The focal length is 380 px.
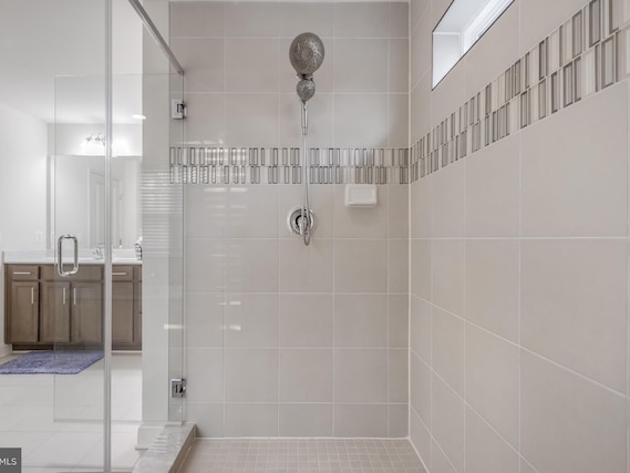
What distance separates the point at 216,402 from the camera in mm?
2035

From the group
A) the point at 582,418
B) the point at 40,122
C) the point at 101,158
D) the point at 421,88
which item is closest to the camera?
the point at 582,418

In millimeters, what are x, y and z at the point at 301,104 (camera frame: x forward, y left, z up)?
(2046, 74, 716)

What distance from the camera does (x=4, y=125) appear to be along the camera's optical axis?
0.98 meters

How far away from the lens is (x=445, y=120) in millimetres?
1641

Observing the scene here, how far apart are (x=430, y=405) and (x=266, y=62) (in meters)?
1.94

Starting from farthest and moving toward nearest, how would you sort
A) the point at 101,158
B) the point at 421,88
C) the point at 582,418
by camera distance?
1. the point at 421,88
2. the point at 101,158
3. the point at 582,418

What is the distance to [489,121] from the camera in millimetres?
1264

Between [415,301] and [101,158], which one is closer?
[101,158]

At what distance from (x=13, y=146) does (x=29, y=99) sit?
0.23 metres

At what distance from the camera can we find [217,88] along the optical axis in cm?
204

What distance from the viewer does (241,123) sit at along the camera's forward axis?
2057 mm

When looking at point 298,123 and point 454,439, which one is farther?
point 298,123

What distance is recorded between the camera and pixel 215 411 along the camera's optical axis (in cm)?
203

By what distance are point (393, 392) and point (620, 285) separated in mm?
1554

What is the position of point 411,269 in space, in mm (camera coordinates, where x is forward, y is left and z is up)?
(2091, -526, -182)

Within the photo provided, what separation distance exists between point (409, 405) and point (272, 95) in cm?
186

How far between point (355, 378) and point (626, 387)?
1477 mm

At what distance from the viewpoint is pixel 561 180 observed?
0.91m

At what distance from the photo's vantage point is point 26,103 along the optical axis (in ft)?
3.47

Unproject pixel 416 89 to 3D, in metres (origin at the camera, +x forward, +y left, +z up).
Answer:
(2.00, -0.53, 0.77)

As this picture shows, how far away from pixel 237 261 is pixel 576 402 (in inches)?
61.9

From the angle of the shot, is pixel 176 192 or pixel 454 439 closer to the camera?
pixel 454 439
